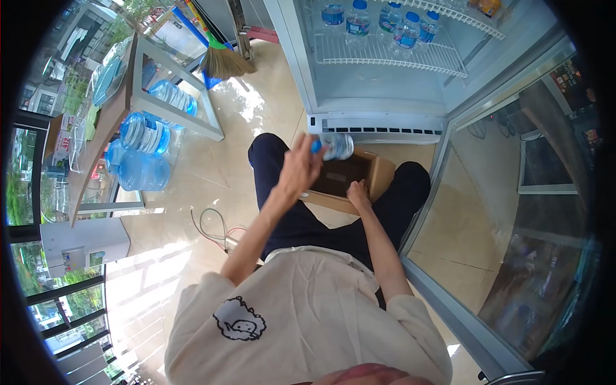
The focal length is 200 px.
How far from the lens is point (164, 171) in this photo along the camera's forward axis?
1091 millimetres

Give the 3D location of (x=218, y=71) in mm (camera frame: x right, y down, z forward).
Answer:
(-612, -841, 1081)

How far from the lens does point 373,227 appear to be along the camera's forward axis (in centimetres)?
48.8

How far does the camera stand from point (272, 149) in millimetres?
611

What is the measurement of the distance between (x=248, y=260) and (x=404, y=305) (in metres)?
0.325

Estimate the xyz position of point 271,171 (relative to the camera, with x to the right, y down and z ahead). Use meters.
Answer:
(-0.110, -0.066, 0.614)

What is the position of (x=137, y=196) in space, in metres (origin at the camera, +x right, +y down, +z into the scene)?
(-1.385, 0.037, 1.168)

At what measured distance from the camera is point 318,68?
0.630 metres

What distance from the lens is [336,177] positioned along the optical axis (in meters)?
1.016

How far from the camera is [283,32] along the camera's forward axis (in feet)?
0.914

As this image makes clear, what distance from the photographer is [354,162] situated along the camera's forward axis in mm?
1046

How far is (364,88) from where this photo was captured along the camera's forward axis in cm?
64.7

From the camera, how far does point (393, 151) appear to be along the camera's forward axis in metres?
0.953

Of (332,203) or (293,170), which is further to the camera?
(332,203)

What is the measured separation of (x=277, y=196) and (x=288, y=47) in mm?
320

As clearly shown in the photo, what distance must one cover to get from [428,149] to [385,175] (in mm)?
704

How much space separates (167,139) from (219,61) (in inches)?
26.30

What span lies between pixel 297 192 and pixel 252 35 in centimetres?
95.8

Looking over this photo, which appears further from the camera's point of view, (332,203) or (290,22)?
(332,203)

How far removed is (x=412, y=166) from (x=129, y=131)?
1797mm
